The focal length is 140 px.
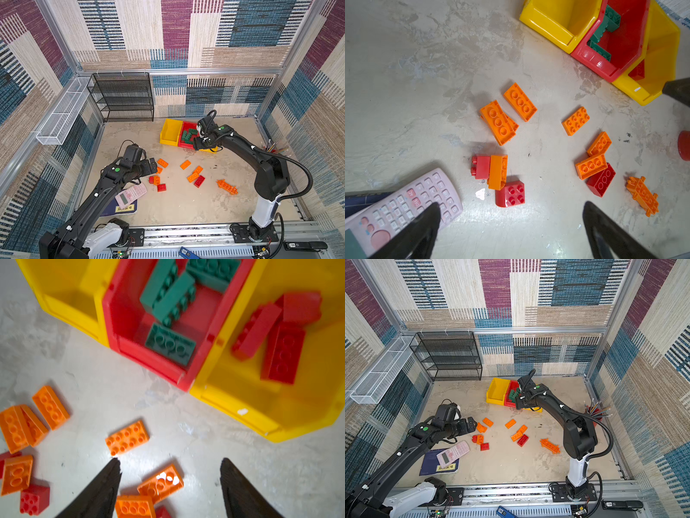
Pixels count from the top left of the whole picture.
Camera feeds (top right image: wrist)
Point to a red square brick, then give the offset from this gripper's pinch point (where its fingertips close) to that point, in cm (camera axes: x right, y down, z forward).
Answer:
[510, 195], offset (-0.6, 5.6, 15.0)

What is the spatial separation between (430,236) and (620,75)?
39.7cm

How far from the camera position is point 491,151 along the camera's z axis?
0.253 m

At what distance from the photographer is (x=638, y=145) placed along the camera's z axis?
0.408 metres

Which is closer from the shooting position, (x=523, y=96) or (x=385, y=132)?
(x=385, y=132)

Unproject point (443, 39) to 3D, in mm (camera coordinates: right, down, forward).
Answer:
(-122, -137, 228)

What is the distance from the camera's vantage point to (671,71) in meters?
0.341

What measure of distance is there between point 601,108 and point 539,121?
0.178 metres

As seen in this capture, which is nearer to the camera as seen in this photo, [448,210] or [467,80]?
[448,210]

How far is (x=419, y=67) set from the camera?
0.214 metres

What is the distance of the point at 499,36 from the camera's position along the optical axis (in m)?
0.266

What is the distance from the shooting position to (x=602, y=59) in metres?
0.304

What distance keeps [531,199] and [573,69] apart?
275 millimetres

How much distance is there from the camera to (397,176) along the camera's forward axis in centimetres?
20.0

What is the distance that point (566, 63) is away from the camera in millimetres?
323

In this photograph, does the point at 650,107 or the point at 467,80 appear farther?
the point at 650,107

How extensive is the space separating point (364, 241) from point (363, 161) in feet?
0.291

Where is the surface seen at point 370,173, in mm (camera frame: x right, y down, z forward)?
(-199, 56, 189)
